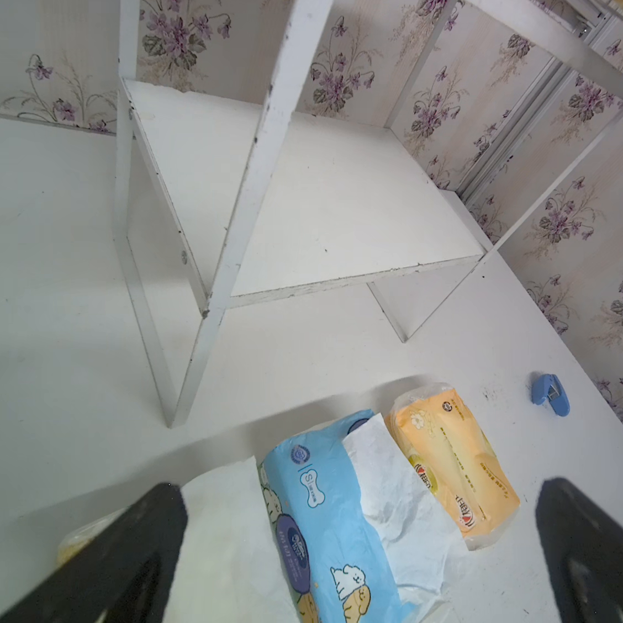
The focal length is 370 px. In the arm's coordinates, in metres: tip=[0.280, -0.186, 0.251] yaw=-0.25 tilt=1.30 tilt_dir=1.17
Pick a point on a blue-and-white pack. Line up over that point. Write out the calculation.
Blue-and-white pack: pixel (328, 511)
Going straight down, the gripper lands at: (207, 605)
Error right in the image: about 0.065 m
Error up in the image: about 0.051 m
Image right, in the arm's axes = (cos(yaw), sin(yaw)) = (cos(-0.25), sin(-0.25)) = (0.969, -0.247)
Image up, in the arm's axes = (-sin(yaw), cos(yaw)) = (0.247, 0.969)
Move = error right * image right + error up * image up = 0.065 * (0.969, -0.247) + 0.051 * (0.247, 0.969) = (0.076, 0.033) m
Goal = tip + move = (0.280, -0.186) + (0.076, 0.033) = (0.356, -0.153) m
Distance to move = sqrt(0.076^2 + 0.033^2) = 0.083 m
Already lined up (within 0.02 m)? 0.083 >= 0.02, so no
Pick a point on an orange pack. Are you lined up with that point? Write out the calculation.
Orange pack: pixel (454, 459)
Going straight down, the gripper lands at: (207, 605)
Error right in the image: about 0.211 m
Error up in the image: about 0.121 m
Image right, in the arm's axes = (cos(yaw), sin(yaw)) = (cos(-0.25), sin(-0.25)) = (0.969, -0.247)
Image up, in the arm's axes = (-sin(yaw), cos(yaw)) = (0.247, 0.969)
Move = error right * image right + error up * image up = 0.211 * (0.969, -0.247) + 0.121 * (0.247, 0.969) = (0.234, 0.065) m
Goal = tip + move = (0.280, -0.186) + (0.234, 0.065) = (0.514, -0.121) m
Distance to move = sqrt(0.234^2 + 0.065^2) = 0.243 m
Lined up (within 0.02 m)? 0.243 >= 0.02, so no
